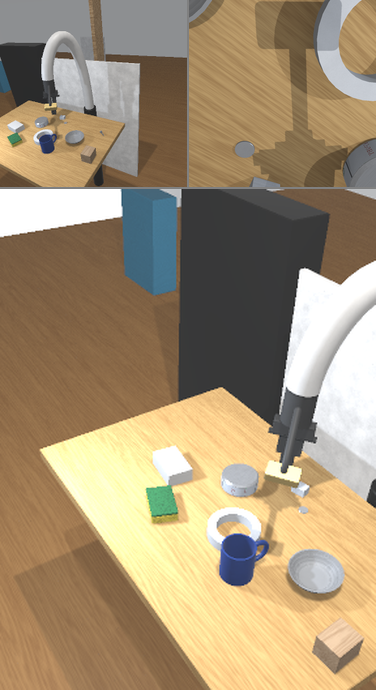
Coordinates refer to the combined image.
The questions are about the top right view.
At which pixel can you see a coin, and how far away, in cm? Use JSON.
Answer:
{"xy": [244, 149], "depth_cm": 25.0}

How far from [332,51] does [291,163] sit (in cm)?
14.2

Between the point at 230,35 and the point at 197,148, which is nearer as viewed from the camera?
the point at 230,35

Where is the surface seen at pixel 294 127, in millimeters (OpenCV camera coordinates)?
(13, 37, 242)

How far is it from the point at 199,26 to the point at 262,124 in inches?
4.40

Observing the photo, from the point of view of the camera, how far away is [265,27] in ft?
0.663

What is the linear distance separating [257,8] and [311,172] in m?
0.191

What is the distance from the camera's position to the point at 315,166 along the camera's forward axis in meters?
0.262

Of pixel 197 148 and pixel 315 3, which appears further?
pixel 197 148

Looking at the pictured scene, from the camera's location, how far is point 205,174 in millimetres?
265

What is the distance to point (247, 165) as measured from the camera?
0.855 feet

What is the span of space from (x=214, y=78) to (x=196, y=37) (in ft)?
0.130

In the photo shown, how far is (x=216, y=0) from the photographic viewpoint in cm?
19.4

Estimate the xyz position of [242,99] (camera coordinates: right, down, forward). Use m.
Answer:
(-0.040, 0.006, 0.229)

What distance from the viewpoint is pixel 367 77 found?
210 millimetres

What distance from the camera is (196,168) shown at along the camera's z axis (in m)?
0.261

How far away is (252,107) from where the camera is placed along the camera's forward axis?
0.232m
